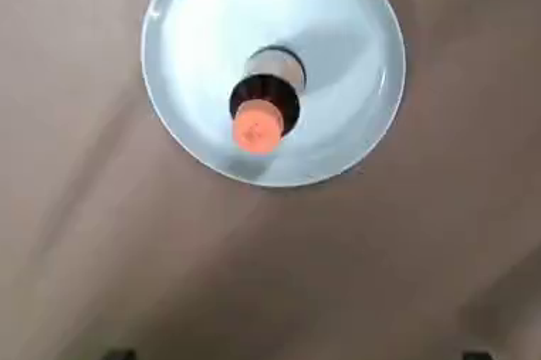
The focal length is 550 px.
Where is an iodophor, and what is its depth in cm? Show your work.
Pixel: (261, 111)
Edge pixels: (236, 85), (298, 116)
Span in the image = sqrt((298 - 236)^2 + (116 - 85)^2) = 69 px
True span ≈ 4.2 cm
Distance from the camera = focal length * true span / span in the image = 550 * 4.2 / 69 = 33.5 cm
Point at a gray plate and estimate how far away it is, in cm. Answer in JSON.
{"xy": [344, 19], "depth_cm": 37.6}
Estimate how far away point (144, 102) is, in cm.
41.8
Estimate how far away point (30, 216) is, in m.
0.474
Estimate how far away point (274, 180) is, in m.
0.429
